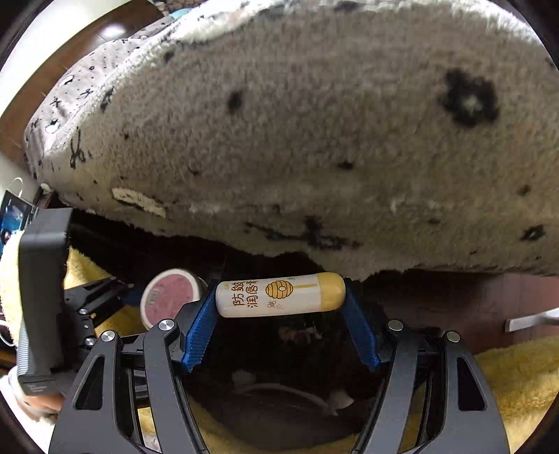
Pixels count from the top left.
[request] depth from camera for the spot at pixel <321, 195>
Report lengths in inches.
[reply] around 4.8 inches
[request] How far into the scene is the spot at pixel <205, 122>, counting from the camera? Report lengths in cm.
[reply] around 9.6 centimeters
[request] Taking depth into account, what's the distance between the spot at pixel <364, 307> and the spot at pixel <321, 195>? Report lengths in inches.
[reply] around 2.6 inches
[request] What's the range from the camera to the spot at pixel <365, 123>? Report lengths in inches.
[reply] around 2.9 inches
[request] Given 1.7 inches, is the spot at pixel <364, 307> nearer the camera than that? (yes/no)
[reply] no
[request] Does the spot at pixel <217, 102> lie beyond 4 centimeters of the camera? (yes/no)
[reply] yes
